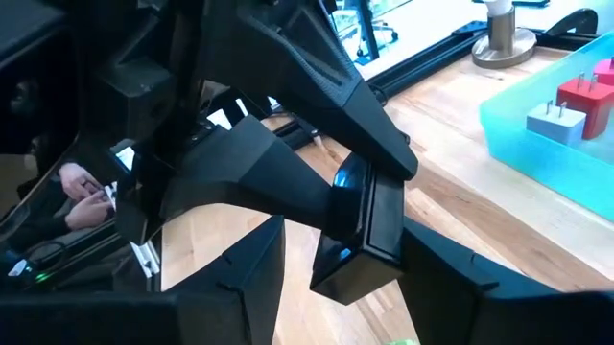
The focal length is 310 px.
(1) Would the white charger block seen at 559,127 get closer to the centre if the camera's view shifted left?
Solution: No
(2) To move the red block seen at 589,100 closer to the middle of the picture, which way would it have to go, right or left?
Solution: Left
